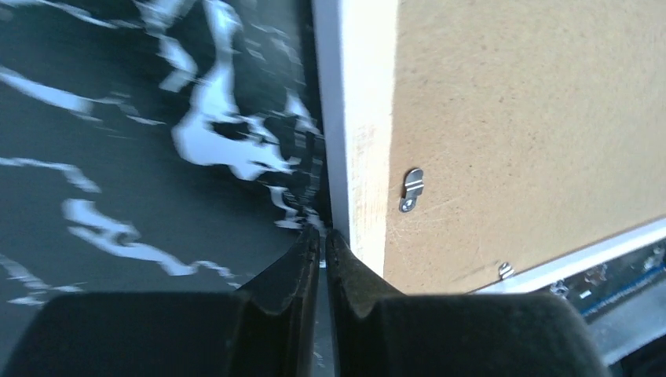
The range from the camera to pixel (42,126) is 9 cm.
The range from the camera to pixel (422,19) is 10 cm.
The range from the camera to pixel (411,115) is 12 cm.
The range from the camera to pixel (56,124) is 9 cm.
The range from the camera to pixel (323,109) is 11 cm.
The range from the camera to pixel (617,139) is 18 cm.
